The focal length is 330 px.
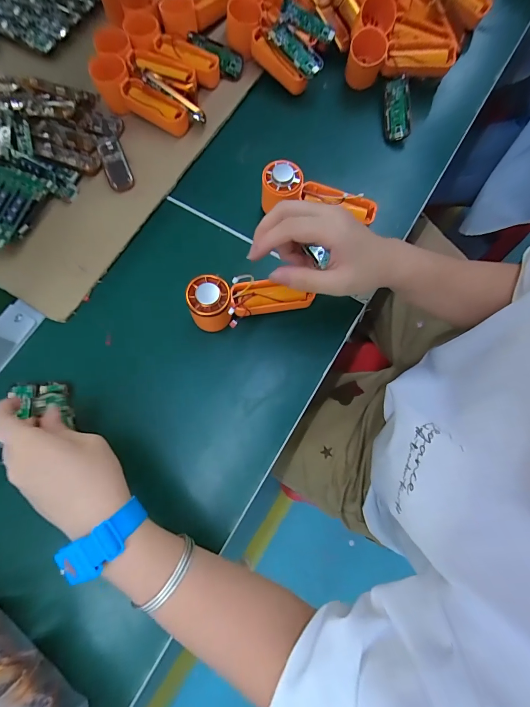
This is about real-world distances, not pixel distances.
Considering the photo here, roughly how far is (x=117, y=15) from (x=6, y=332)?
0.438 meters

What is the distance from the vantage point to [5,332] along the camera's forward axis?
1.166 ft

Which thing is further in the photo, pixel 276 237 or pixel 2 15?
pixel 2 15

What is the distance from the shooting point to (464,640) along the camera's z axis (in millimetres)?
156

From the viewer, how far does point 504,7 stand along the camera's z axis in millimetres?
490

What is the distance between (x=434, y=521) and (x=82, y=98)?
1.984 feet

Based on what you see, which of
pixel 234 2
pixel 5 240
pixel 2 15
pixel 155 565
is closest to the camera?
pixel 155 565

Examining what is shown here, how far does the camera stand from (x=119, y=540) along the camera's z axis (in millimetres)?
226

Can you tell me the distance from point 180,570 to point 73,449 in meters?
0.121

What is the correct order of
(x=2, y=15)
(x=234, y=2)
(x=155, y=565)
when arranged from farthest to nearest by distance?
(x=2, y=15)
(x=234, y=2)
(x=155, y=565)

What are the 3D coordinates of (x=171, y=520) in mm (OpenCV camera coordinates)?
(-96, 170, 334)

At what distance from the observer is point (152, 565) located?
24.2 centimetres

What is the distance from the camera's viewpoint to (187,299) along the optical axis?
0.312 metres

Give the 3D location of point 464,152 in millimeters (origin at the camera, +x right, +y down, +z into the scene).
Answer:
(397, -400, 650)

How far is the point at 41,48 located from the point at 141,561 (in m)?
0.668

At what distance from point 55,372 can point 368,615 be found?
35.4cm

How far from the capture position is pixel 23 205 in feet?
1.186

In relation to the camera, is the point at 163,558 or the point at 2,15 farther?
the point at 2,15

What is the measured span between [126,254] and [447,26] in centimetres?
49.3

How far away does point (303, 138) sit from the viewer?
1.538 feet

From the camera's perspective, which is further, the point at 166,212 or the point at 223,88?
the point at 223,88

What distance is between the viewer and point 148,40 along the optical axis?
0.408 m

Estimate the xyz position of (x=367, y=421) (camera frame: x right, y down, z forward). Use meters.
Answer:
(0.144, 0.095, 0.456)
